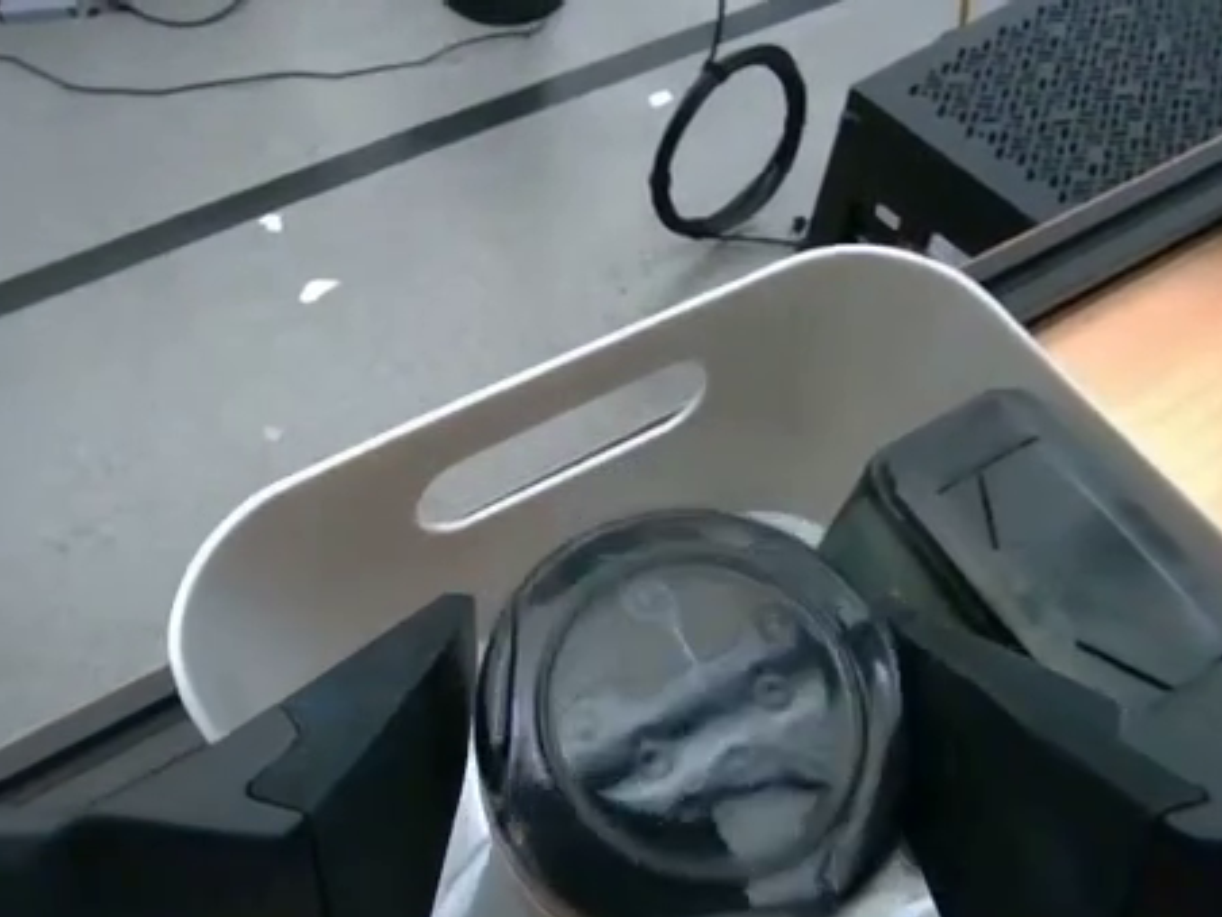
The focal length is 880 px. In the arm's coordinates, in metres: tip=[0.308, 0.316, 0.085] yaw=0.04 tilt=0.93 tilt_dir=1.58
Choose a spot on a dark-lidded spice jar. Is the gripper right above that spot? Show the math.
Dark-lidded spice jar: at (690, 710)
Going straight down, the gripper lands at: (663, 648)
Gap right in the picture ≈ -0.001 m
Gap up in the picture ≈ -0.017 m
Picture right, in the arm's axes = (cos(yaw), sin(yaw)) = (cos(0.04), sin(0.04)) = (0.999, 0.040)
Picture up, in the arm's axes = (-sin(yaw), cos(yaw)) = (-0.040, 0.999)
Move = gap right * picture right + gap up * picture up = -0.001 * (0.999, 0.040) + (-0.017) * (-0.040, 0.999) = (0.000, -0.017) m
New position = tip + move = (0.308, 0.316) + (0.000, -0.017) = (0.308, 0.299) m
Length of the move = sqrt(0.000^2 + (-0.017)^2) = 0.017 m
Lined up (within 0.02 m)? 0.017 < 0.02, so yes
